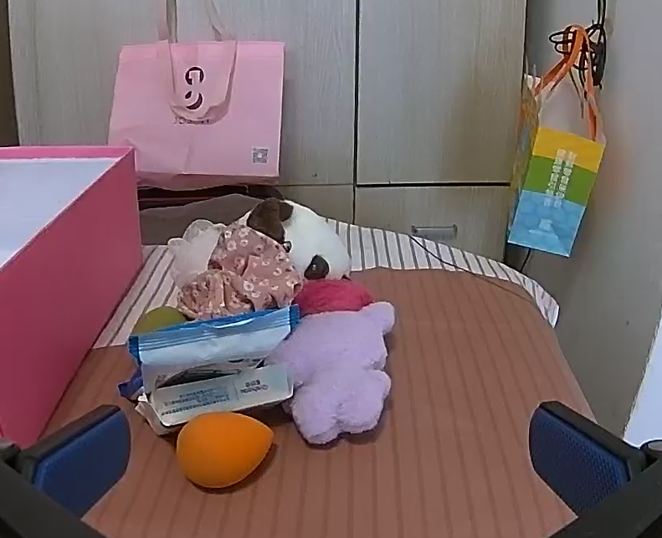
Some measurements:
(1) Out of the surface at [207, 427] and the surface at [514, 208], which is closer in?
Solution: surface at [207, 427]
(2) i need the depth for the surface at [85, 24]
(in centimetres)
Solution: 108.1
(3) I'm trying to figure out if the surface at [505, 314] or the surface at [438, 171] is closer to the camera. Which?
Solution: surface at [505, 314]
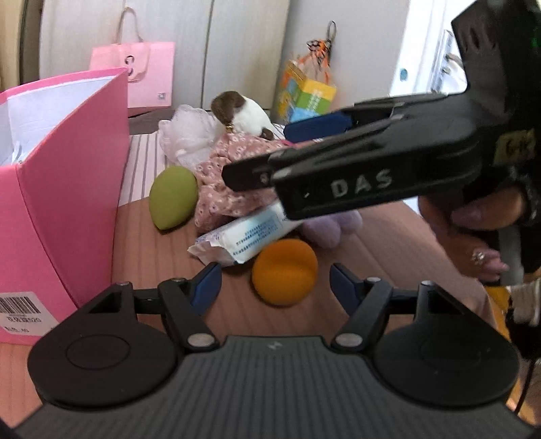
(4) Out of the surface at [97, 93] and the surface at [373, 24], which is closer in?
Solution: surface at [97, 93]
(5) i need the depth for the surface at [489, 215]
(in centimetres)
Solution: 8.2
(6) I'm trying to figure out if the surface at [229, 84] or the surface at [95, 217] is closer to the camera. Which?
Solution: surface at [95, 217]
